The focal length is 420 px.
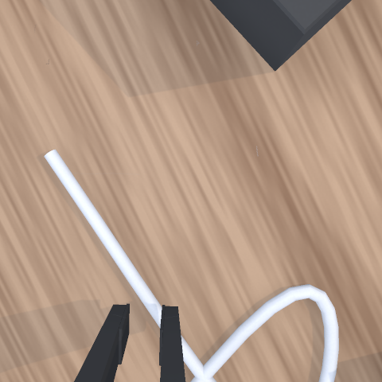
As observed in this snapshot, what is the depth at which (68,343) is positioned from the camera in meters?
0.18

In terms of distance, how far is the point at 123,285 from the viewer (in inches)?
7.08

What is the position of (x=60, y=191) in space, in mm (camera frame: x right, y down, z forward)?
(-56, 0, 177)

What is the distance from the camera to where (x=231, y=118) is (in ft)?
0.56

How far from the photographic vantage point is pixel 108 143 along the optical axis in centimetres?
17.4

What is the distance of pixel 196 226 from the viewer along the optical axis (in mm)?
176

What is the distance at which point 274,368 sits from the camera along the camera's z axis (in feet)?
0.59

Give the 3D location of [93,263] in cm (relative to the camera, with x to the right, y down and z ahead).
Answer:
(-4.2, 3.1, 17.9)

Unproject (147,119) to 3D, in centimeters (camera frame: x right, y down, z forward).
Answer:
(-1.8, -2.9, 17.3)

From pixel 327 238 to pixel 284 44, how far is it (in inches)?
3.19

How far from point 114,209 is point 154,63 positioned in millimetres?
62

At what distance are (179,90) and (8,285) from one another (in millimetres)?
113

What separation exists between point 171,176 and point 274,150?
43mm

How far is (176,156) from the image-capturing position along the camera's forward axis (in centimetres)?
17.3

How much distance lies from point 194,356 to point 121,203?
7.1 centimetres

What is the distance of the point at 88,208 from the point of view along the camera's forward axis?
17.2 cm

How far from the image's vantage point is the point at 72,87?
6.80 inches
